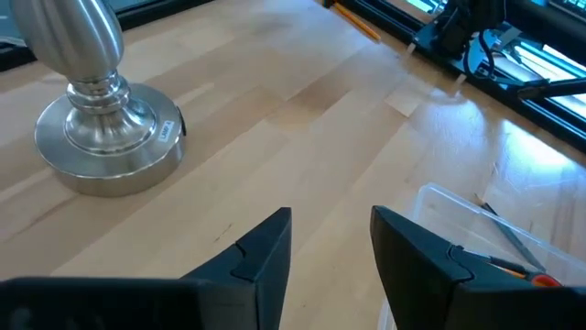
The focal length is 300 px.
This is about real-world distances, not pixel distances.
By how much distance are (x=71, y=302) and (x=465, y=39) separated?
0.634 metres

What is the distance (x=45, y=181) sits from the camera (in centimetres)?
27.6

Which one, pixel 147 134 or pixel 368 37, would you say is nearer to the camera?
pixel 147 134

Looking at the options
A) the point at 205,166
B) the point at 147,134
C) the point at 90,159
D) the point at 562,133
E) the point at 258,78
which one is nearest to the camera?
the point at 90,159

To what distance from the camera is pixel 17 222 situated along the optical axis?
9.91 inches

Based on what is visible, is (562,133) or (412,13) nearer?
(562,133)

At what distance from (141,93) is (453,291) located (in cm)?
33.9

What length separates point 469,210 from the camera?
37.6 centimetres

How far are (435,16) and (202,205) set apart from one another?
0.632 metres

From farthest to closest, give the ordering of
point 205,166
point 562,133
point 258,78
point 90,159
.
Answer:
point 562,133 > point 258,78 > point 205,166 > point 90,159

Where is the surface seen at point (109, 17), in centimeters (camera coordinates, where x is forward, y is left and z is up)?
(20.1, 12.8, 10.3)

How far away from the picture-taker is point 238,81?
1.353 ft

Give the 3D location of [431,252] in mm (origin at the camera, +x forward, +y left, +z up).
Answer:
(69, -32, -20)

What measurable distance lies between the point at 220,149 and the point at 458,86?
448 mm

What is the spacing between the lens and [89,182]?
262 mm

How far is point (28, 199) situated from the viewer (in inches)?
10.40

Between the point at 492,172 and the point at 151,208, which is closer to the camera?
the point at 151,208

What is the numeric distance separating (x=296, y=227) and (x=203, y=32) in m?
0.341

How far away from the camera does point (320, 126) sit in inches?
15.68

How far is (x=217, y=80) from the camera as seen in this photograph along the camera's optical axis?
0.404 meters

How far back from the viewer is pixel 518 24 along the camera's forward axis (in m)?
0.708

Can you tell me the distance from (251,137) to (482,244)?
0.999 ft

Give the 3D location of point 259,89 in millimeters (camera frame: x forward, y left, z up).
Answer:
(412, 50, 109)
